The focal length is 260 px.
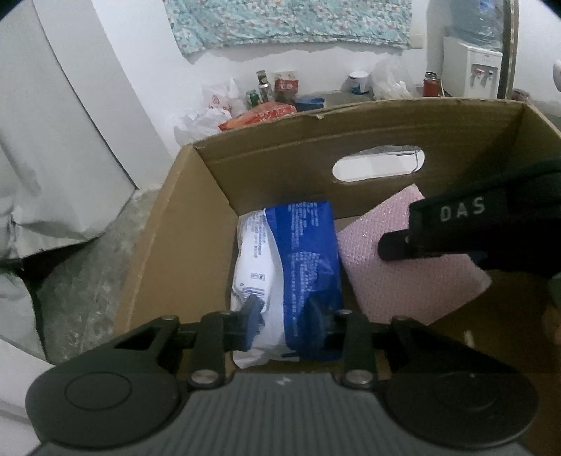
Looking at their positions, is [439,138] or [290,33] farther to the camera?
[290,33]

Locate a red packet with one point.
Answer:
(259, 116)

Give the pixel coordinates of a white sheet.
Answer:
(53,158)

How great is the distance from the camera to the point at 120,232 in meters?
0.997

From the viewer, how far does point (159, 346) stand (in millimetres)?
73

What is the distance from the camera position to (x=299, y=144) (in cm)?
19.0

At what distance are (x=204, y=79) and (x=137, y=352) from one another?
156.7cm

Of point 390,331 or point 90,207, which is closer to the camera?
point 390,331

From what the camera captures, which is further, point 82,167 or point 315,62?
point 315,62

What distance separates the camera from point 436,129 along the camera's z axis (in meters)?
0.167

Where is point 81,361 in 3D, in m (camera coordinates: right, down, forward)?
(-0.060, 0.036, 0.055)

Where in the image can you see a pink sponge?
(403, 281)

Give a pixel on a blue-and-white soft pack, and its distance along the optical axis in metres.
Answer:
(302, 263), 0.172 metres

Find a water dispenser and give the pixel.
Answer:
(470, 70)

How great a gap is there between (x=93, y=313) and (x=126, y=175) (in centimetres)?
67.2

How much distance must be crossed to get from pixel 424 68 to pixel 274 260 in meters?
1.611

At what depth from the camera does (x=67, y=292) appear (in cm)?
86.4

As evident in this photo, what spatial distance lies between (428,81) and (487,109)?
1197mm

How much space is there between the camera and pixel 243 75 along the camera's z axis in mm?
1253

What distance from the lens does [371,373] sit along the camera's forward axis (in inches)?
2.41

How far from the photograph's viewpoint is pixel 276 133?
0.606 ft

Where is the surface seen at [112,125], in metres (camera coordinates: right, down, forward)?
(-0.740, -0.493, 0.884)

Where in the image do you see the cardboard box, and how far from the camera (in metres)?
[281,168], 0.206 metres
